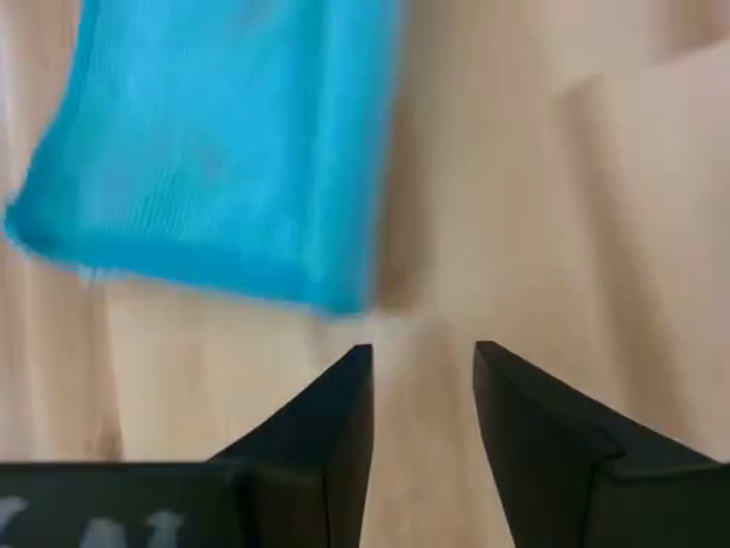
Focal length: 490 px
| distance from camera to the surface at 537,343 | 138 mm |
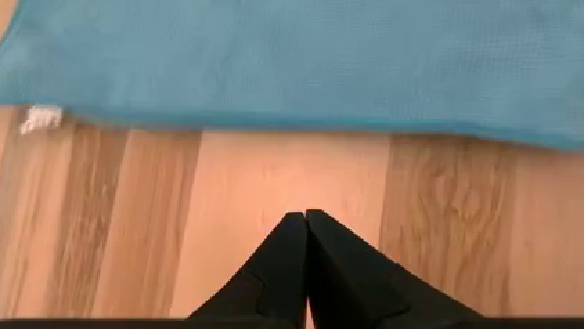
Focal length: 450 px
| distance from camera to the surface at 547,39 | 176 mm |
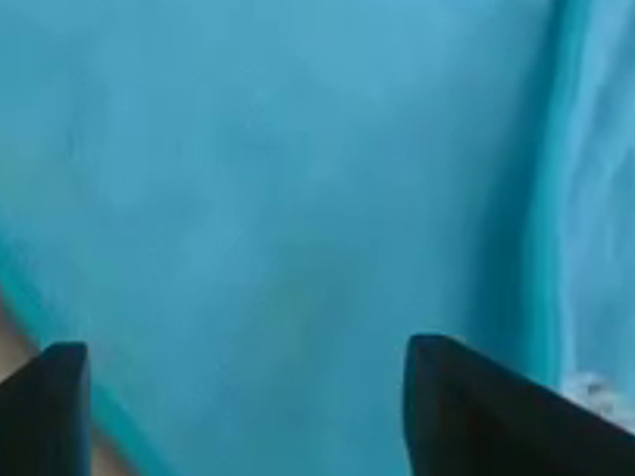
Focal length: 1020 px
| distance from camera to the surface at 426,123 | 248 mm |
